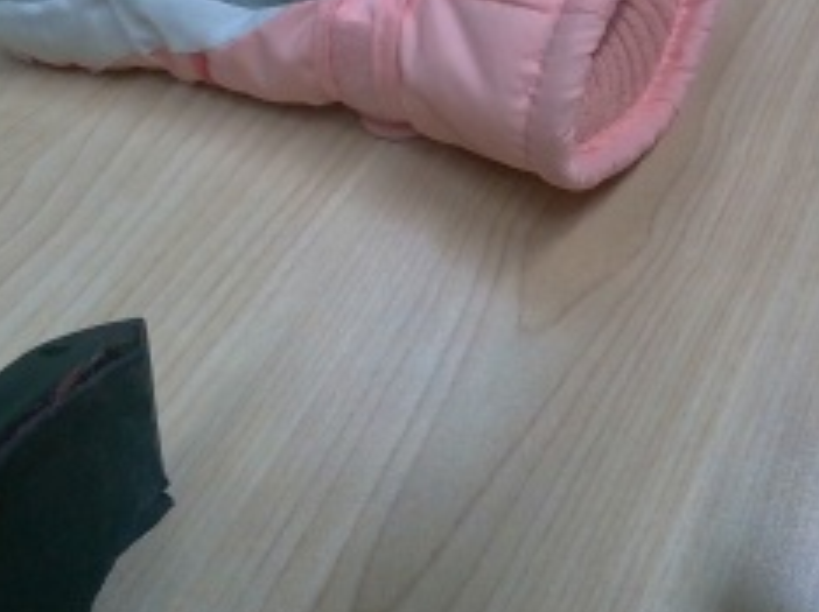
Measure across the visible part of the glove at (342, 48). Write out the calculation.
Real size ≈ 17.7 cm
Opposite edges: (12, 48), (701, 48)
Size in the image = 701 - 12 = 689 px
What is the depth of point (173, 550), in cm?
12.5
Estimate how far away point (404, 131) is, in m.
0.177
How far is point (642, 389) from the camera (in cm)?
13.4
